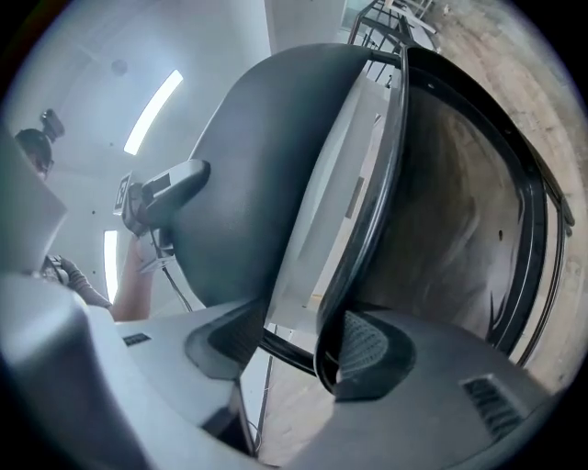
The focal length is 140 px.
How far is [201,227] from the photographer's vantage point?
0.151 metres

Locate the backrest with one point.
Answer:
(247, 165)

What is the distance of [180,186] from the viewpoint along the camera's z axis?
12.8 centimetres

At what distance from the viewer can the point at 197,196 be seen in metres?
0.144

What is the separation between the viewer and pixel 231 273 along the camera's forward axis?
0.150m

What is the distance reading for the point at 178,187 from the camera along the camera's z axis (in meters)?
0.127

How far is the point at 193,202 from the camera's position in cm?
14.4

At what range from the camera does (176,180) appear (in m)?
0.125

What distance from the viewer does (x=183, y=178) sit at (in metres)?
0.126
